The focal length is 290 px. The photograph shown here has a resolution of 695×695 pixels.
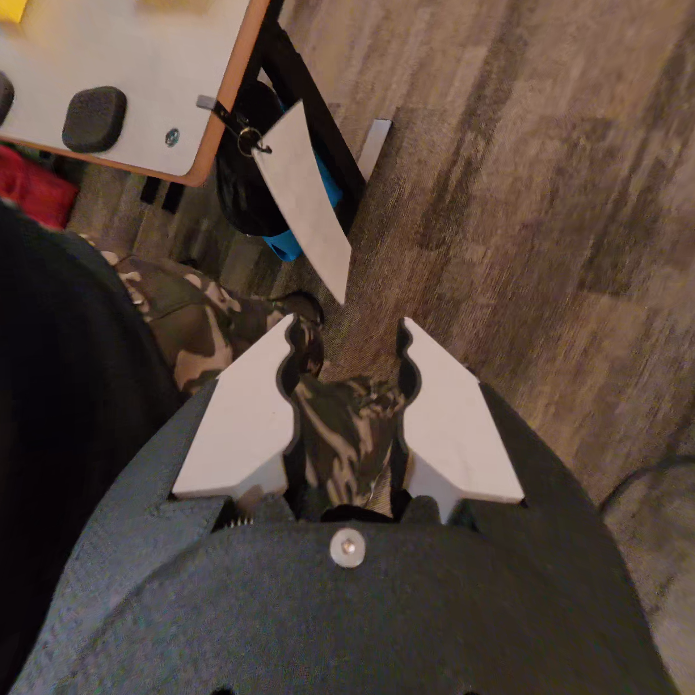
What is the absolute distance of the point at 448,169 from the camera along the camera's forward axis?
1.032 meters

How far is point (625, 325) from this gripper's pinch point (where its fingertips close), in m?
1.019

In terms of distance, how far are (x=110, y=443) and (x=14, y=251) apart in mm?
128

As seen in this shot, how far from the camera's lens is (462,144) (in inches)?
40.23

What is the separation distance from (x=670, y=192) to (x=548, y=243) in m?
0.302

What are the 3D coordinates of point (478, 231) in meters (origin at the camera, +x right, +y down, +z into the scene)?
(0.439, -0.389, 0.978)

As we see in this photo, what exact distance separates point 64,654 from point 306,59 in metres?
1.847

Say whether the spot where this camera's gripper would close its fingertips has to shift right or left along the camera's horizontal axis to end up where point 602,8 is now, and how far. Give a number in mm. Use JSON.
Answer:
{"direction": "right", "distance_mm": 787}

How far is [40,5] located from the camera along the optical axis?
0.768 meters

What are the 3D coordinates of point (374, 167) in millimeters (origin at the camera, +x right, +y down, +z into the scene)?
(107, -703, 1138)

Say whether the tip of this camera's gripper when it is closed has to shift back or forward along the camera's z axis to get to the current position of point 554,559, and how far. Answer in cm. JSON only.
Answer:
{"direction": "back", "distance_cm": 10.1}

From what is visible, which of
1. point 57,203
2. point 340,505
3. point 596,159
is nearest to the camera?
point 340,505

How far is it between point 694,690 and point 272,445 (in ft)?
4.404

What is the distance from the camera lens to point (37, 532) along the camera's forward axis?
0.141 metres

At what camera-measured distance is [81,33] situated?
675 mm

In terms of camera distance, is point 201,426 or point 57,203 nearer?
point 201,426

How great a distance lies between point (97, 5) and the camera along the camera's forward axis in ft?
2.167

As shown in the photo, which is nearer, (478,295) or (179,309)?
(179,309)

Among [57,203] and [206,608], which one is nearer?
[206,608]

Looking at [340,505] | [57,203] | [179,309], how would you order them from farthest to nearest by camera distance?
[57,203]
[340,505]
[179,309]

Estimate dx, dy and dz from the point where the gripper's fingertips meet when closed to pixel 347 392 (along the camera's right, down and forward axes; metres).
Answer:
(-0.001, 0.083, 0.293)

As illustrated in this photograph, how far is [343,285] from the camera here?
910mm

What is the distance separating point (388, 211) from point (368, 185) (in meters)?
0.144

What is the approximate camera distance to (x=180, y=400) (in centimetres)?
23.0

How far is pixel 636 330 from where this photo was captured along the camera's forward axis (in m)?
0.803

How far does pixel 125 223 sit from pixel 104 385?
79.31 inches

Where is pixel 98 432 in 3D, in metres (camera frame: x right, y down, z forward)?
(-0.150, 0.051, 0.175)
